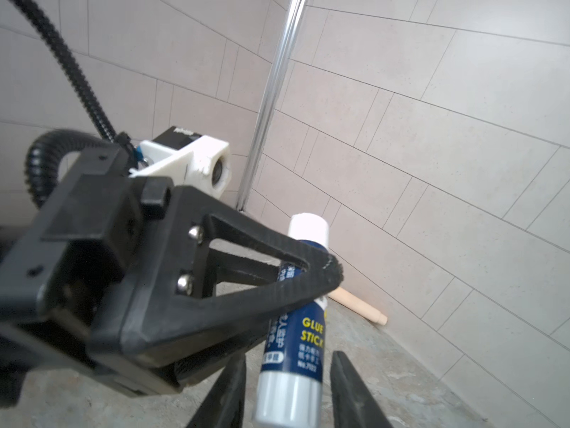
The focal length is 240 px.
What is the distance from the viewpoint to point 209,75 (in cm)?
63.4

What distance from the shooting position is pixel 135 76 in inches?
20.65

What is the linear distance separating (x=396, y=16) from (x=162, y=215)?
67.6cm

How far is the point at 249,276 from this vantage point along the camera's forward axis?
13.5 cm

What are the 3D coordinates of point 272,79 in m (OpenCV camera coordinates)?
(-0.040, -0.378, 0.754)

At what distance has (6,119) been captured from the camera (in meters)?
0.418

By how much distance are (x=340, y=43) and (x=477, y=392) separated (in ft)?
2.677

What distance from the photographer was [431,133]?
1.713 feet

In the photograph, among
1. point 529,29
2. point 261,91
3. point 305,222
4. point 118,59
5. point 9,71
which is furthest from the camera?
point 261,91

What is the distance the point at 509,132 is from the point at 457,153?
79 mm

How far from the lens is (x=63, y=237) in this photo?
67 millimetres

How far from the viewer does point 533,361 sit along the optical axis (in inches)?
16.98

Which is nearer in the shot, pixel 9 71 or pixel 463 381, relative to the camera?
pixel 9 71

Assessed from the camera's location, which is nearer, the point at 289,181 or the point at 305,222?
the point at 305,222

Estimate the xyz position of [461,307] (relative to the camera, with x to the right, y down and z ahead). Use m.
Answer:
(0.375, 0.188, 0.501)

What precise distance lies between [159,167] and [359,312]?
580 mm

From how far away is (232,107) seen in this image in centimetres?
71.6

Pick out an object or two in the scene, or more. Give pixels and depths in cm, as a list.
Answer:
- glue stick [311, 334]: 9.3 cm
